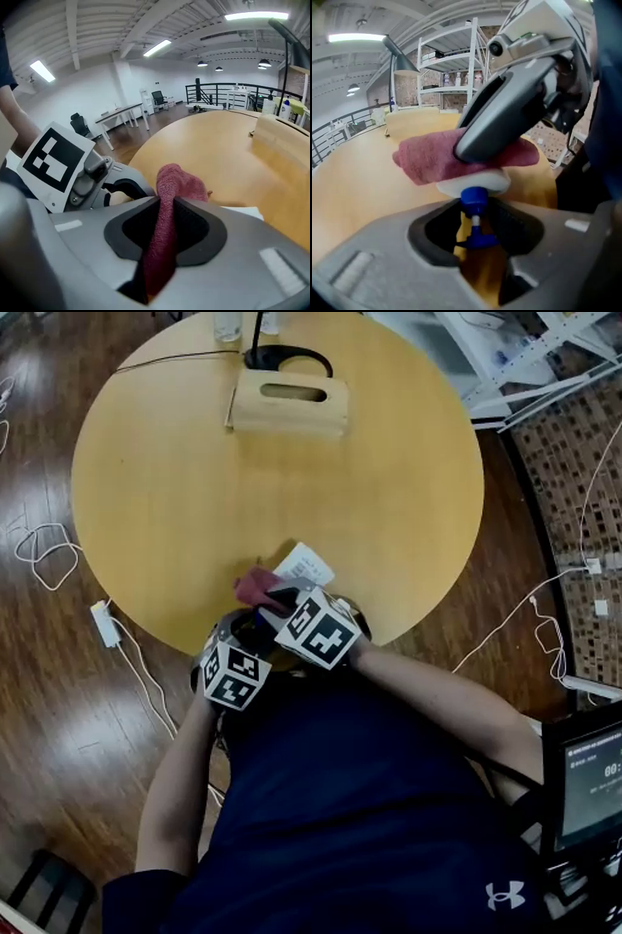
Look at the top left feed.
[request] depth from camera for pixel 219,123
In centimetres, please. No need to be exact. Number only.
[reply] 36
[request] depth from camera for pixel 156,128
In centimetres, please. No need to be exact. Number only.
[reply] 251
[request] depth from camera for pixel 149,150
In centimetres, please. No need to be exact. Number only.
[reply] 34
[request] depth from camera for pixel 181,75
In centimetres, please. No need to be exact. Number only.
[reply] 378
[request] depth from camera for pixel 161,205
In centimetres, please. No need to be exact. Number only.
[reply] 10
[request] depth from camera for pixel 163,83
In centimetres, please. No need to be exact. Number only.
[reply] 371
